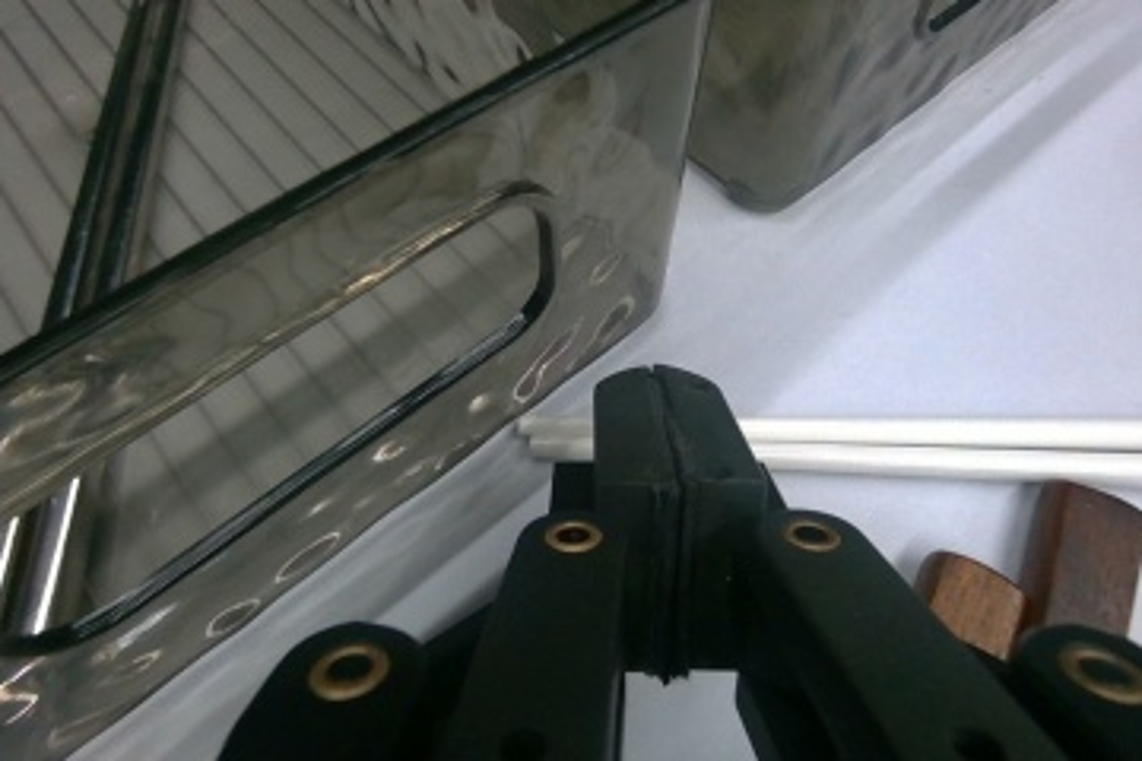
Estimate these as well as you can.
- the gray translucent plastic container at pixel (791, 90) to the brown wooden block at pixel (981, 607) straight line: 9.9cm.
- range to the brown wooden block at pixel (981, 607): 11.4cm.
